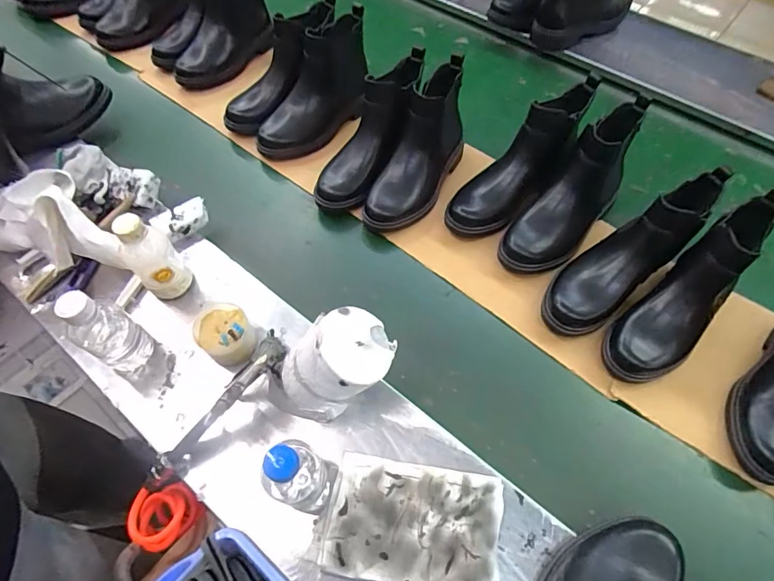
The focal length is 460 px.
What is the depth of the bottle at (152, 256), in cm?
58.9
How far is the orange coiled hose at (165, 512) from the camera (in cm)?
53.1
